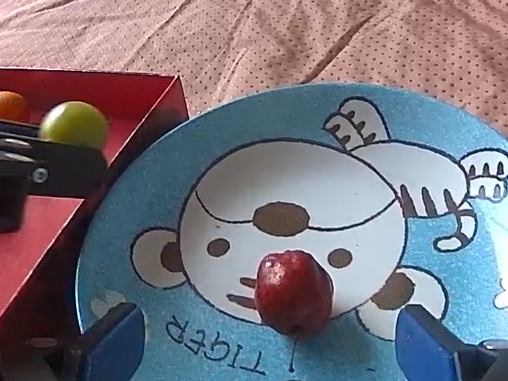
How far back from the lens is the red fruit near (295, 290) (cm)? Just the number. 20.9
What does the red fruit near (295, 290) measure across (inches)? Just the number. 1.2
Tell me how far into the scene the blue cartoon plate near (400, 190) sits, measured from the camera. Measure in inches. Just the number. 10.7
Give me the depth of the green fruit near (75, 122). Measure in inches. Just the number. 8.0
